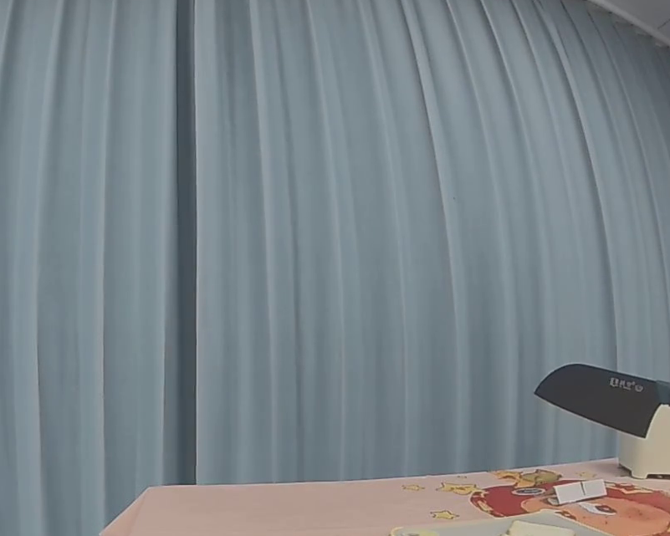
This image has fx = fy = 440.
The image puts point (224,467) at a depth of four feet.
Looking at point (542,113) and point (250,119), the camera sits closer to point (250,119).
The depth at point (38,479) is three feet.
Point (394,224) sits five feet from the camera.
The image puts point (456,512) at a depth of two feet.
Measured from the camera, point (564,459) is five feet away.
